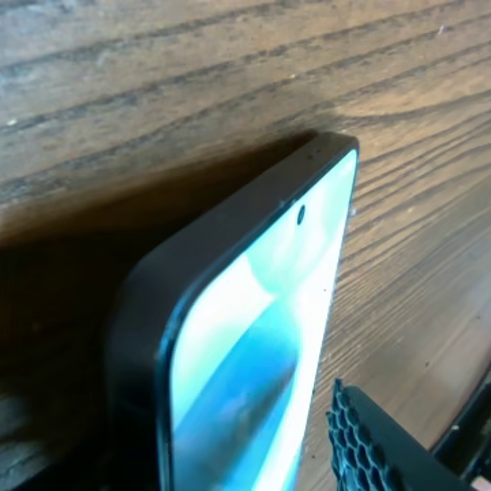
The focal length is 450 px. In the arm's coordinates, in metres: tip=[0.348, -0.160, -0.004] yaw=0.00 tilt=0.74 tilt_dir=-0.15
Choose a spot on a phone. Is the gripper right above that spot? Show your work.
Phone: pixel (216, 338)
Spot straight below the gripper: (205, 363)
Offset right in the picture ≈ -0.016 m (measured in the arm's xy plane; from this camera angle, the point appears right of the landing spot)
Offset up in the picture ≈ 0.037 m
Picture right, in the arm's axes = (cos(yaw), sin(yaw)) = (cos(0.00), sin(0.00)) = (1.000, 0.000)
Picture up, in the arm's axes = (-sin(yaw), cos(yaw)) = (0.000, 1.000)
Move = offset right × picture right + offset up × picture up = -0.016 × (1.000, 0.000) + 0.037 × (0.000, 1.000) = (-0.016, 0.037) m
Target = tip + move = (0.348, -0.160) + (-0.016, 0.037) = (0.332, -0.123) m
Distance to move = √((-0.016)² + 0.037²) = 0.040 m
Lined up (within 0.02 m)? 0.040 ≥ 0.02, so no
